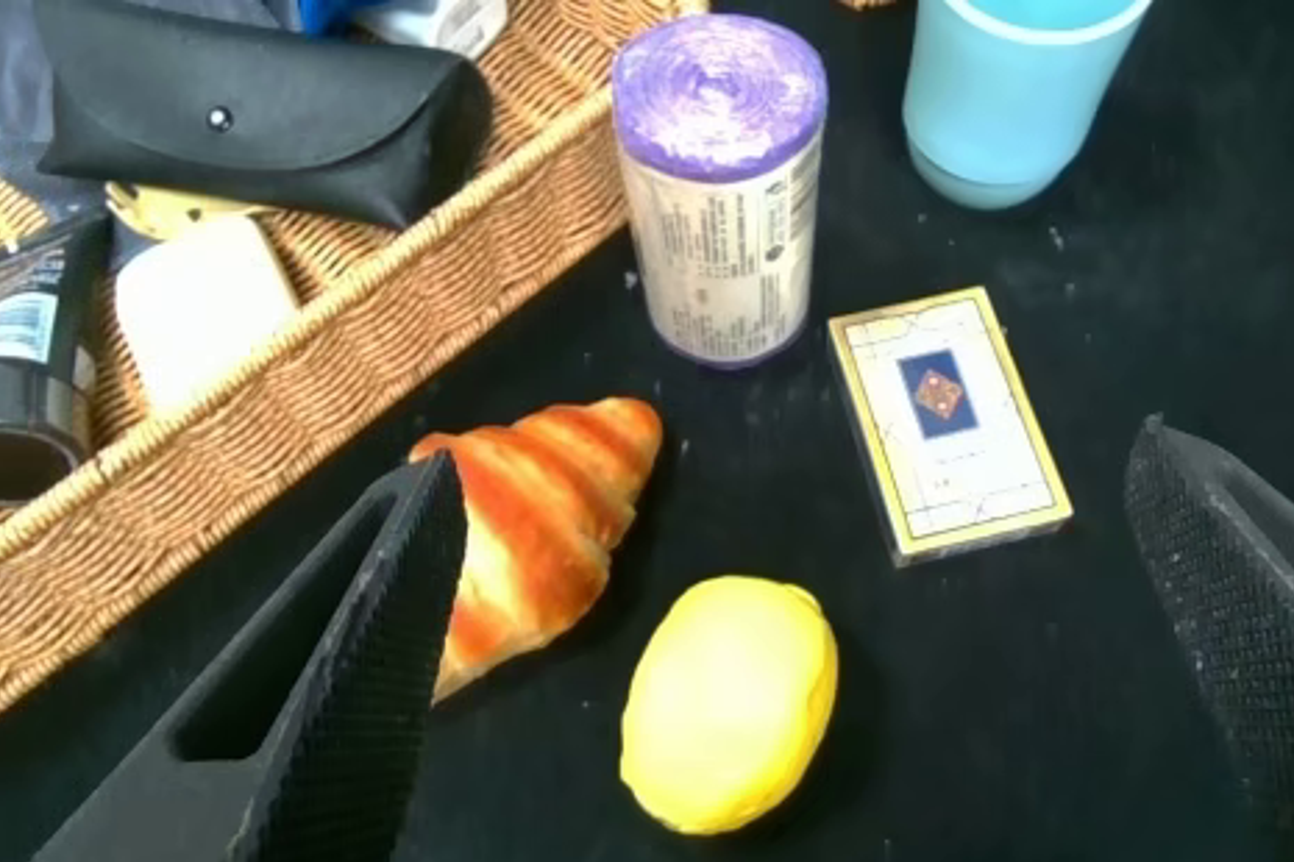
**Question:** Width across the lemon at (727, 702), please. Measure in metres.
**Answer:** Somewhere near 0.057 metres.

